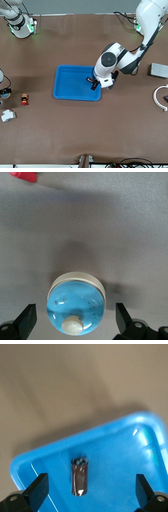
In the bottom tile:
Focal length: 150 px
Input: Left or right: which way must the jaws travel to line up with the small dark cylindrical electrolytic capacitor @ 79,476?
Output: The lateral correction needed for the small dark cylindrical electrolytic capacitor @ 79,476 is to the left.
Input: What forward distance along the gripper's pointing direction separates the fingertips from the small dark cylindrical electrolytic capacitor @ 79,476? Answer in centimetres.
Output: Ignoring sideways offset, the small dark cylindrical electrolytic capacitor @ 79,476 is ahead of the fingertips along the approach axis by 7.1 cm.
